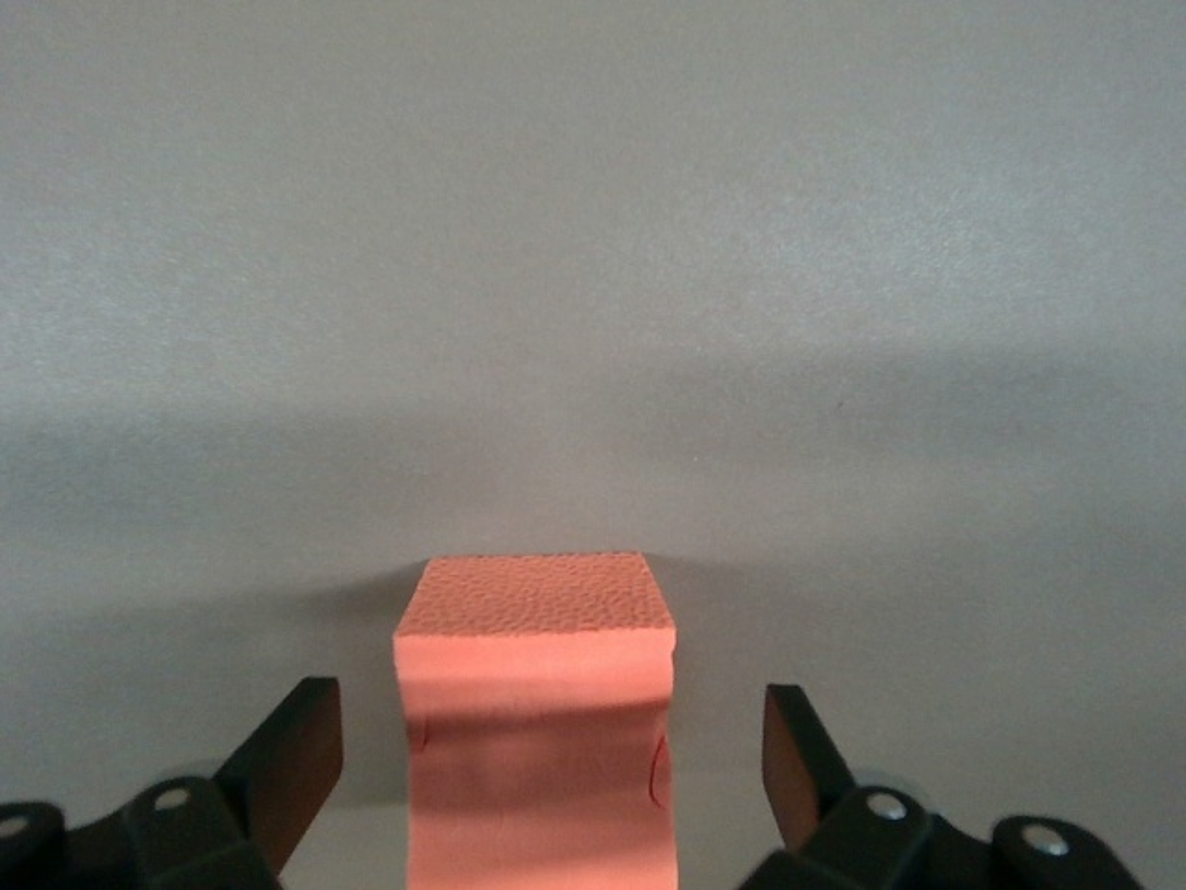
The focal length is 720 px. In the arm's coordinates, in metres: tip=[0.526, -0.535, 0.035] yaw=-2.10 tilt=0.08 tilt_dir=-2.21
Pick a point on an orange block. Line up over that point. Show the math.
Orange block: at (538, 742)
Going straight down, the gripper lands at: (553, 724)
Gap right in the image ≈ -0.003 m
Gap up in the image ≈ 0.007 m (measured parallel to the ground, though from here the point appears below the landing spot)
Image right, in the arm's axes = (cos(yaw), sin(yaw)) = (cos(-2.10), sin(-2.10)) = (-0.505, -0.863)
Image up, in the arm's axes = (-sin(yaw), cos(yaw)) = (0.863, -0.505)
Move = gap right × image right + gap up × image up = -0.003 × (-0.505, -0.863) + 0.007 × (0.863, -0.505) = (0.008, -0.001) m
Target = tip + move = (0.526, -0.535) + (0.008, -0.001) = (0.534, -0.536) m
Length of the move = √(0.008² + (-0.001)²) = 0.008 m
Lined up before the move (within 0.02 m)? 0.008 < 0.02, so yes
